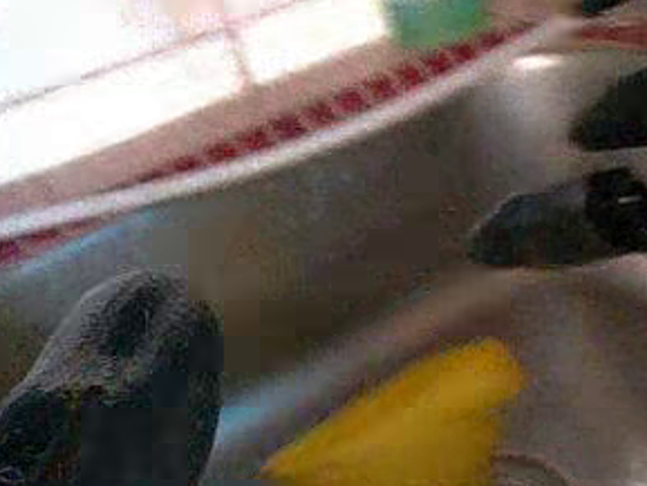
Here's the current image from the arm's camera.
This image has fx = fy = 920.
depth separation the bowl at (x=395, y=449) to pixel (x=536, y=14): 14.3 centimeters
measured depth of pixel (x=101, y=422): 7.3 centimeters
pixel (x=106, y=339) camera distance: 8.6 centimeters
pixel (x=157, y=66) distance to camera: 52.0 centimeters
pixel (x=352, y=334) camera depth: 51.0 centimeters
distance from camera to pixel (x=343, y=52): 56.0 centimeters
